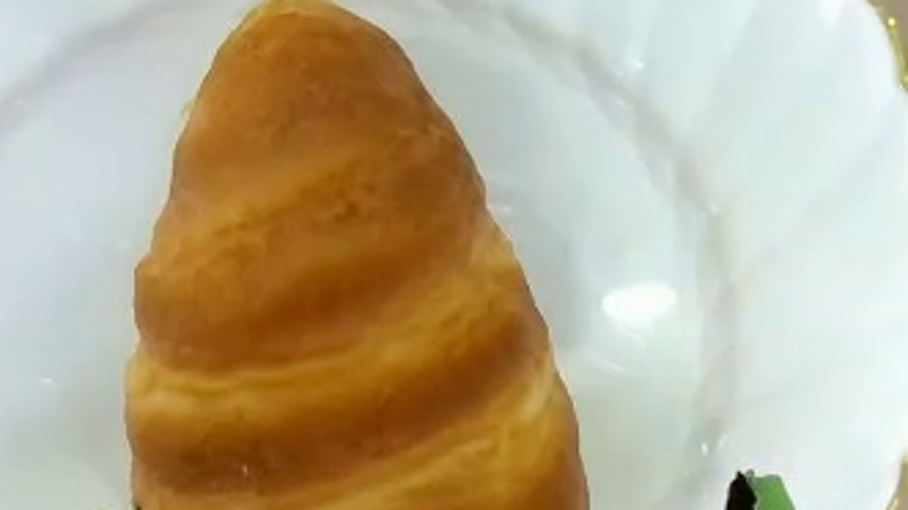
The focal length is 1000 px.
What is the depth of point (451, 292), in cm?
12.2
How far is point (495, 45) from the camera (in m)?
0.142
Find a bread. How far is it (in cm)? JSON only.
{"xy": [355, 434], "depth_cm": 12.0}
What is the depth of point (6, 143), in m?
0.139
